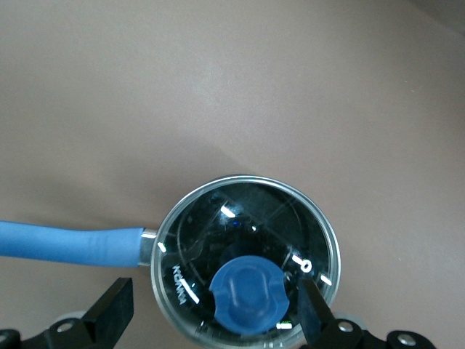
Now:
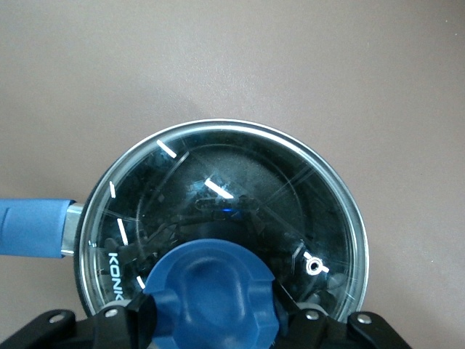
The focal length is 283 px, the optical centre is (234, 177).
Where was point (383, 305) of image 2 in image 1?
[363, 292]
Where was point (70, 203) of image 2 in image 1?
[143, 230]
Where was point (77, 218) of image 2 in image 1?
[149, 241]
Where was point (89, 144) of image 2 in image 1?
[141, 179]
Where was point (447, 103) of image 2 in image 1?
[407, 142]
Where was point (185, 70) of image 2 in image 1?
[212, 123]
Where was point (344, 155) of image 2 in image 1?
[332, 182]
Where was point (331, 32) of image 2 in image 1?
[321, 92]
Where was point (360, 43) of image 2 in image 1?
[342, 100]
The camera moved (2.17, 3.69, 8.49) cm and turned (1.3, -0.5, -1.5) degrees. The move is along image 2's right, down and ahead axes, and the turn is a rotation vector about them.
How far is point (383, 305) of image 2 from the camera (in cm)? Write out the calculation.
Same point in image 1: (363, 292)
Lens distortion: small
Corrected for the turn = (363, 292) rotated by (-1.3, 0.5, 1.5) degrees = (364, 303)
Parallax in x = 364 − 383 = -19 px
Pixels from centre = 364 − 234 = 130 px
Depth = (focal length × move right − pixels from centre × move ahead) / parallax = (283 × 2.17 − 130 × 8.49) / (-19) = (614.11 − 1103.7) / (-19) = -489.59 / (-19) = 25.8 cm
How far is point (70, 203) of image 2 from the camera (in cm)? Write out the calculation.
Same point in image 1: (143, 230)
Lens distortion: small
Corrected for the turn = (143, 230) rotated by (-1.3, 0.5, 1.5) degrees = (144, 234)
Parallax in x = 144 − 70 = 74 px
Pixels from centre = 144 − 234 = -90 px
Depth = (focal length × move right − pixels from centre × move ahead) / parallax = (283 × 2.17 − (-90) × 8.49) / 74 = (614.11 − (-764.1)) / 74 = 1378.21 / 74 = 18.6 cm
